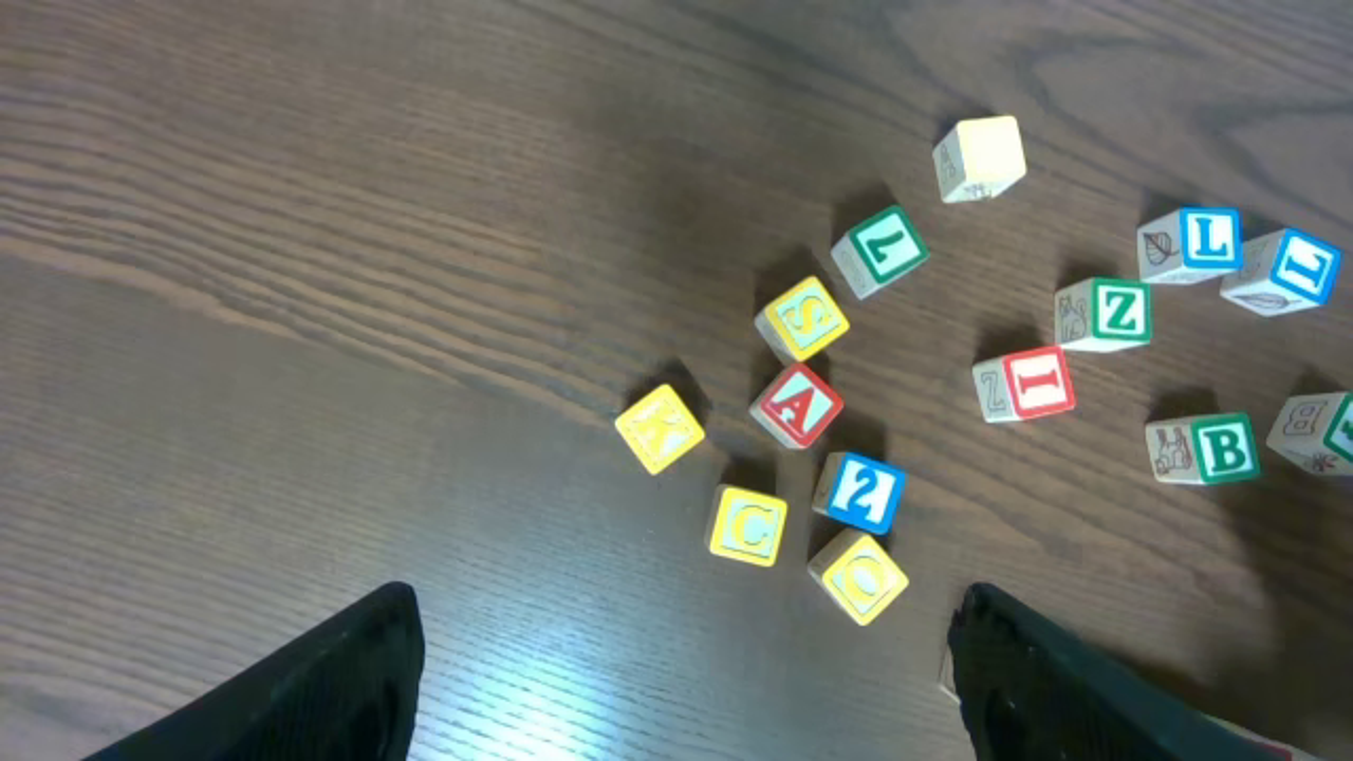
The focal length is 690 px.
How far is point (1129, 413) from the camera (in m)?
0.349
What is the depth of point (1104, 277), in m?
0.355
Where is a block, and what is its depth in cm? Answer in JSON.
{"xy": [979, 151], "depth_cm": 32.7}
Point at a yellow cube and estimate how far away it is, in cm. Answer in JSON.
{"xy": [660, 430], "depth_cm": 30.5}
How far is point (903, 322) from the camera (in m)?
0.348
